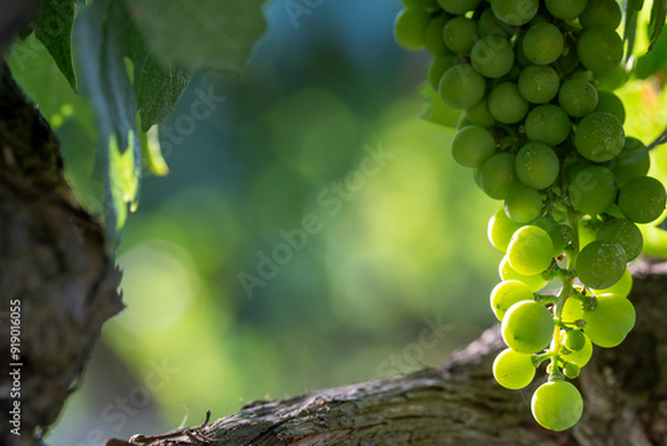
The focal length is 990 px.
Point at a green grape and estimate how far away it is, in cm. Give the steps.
Location: (610, 321)
Opposite edges: (594, 343), (624, 298)
Apparent size = √((624 - 594)² + (343 - 298)²) = 54 px
Actual size ≈ 1.4 cm
Distance = focal length × actual size / apparent size = 990 × 1.4 / 54 = 25.7 cm
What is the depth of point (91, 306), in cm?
23.6
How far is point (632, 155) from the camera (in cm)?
25.6
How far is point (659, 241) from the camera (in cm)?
31.8
